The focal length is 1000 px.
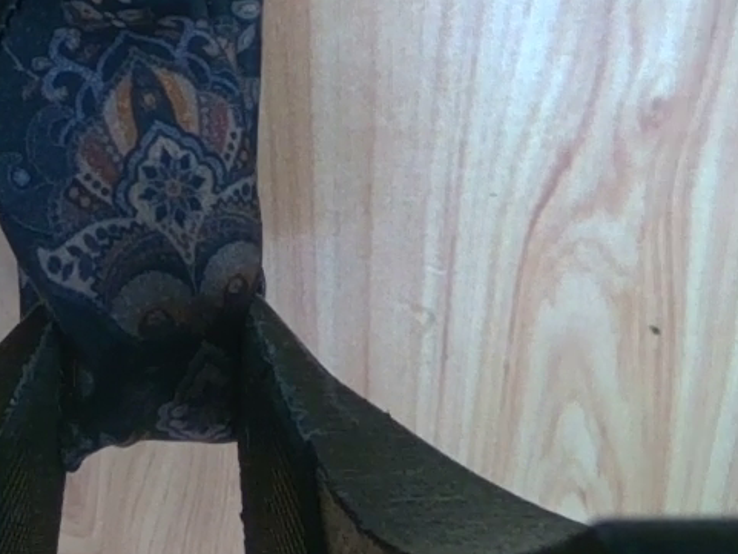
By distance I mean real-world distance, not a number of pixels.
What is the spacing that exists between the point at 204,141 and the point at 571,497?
0.345ft

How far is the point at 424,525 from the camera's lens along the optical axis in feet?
0.246

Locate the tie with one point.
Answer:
(132, 92)

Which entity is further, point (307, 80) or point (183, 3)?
point (307, 80)

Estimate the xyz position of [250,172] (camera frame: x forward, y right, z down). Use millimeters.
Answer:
(133, -16, -14)

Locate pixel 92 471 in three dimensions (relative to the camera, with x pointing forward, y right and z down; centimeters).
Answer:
(18.0, -5.1, 3.6)

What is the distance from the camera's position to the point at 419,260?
16.6cm

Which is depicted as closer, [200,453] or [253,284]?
[253,284]

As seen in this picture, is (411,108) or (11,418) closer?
(11,418)

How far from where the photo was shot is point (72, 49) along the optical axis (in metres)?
0.120

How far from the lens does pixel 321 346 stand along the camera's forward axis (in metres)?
0.172

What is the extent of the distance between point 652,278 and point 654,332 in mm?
10

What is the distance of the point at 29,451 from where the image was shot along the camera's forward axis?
0.281 feet

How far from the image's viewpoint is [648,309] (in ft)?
0.576

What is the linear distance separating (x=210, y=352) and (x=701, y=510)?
10.7 cm

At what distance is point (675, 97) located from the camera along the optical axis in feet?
0.515

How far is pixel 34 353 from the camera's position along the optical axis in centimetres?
11.2
